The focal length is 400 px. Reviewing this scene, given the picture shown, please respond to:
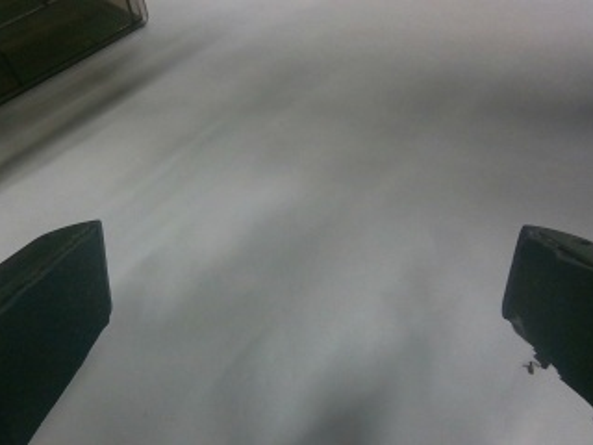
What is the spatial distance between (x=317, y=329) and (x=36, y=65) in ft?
0.622

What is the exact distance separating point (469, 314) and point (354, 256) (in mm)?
45

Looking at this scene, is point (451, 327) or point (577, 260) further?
point (451, 327)

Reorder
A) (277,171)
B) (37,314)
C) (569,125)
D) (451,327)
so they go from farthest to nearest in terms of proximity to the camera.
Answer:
(569,125), (277,171), (451,327), (37,314)

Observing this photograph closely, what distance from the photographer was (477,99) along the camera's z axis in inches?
8.34

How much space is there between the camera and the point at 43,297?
2.47 inches

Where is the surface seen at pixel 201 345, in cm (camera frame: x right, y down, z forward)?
(-3.3, 4.2, 13.4)

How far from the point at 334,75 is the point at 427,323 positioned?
0.454 feet

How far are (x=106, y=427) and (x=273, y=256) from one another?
79mm

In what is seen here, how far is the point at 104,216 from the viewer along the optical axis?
0.160 metres

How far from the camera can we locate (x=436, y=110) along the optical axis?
0.206 metres

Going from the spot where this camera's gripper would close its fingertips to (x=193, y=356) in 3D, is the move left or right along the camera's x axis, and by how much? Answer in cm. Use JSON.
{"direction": "left", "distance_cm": 3.6}

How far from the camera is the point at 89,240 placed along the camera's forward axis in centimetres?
7.5

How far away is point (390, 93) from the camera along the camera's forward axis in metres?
0.211

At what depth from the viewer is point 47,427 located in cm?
11.7

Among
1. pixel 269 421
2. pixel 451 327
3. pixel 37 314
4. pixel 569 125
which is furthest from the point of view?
pixel 569 125

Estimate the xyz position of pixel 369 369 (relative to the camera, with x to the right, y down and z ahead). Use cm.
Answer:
(2.4, 4.9, 13.4)

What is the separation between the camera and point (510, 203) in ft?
0.577

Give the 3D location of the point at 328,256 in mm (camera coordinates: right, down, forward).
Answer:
(12, 13, 157)

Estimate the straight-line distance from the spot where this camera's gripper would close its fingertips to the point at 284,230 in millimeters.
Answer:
48

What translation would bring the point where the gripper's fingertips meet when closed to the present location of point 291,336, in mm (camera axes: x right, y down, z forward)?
(-3, 32, 25)

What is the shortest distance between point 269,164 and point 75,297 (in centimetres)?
11.9

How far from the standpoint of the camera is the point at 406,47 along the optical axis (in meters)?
0.234

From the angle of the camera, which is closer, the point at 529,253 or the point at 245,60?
the point at 529,253

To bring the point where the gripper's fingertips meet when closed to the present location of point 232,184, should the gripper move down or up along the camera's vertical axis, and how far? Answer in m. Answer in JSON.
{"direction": "up", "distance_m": 0.024}

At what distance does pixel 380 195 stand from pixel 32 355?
0.141m
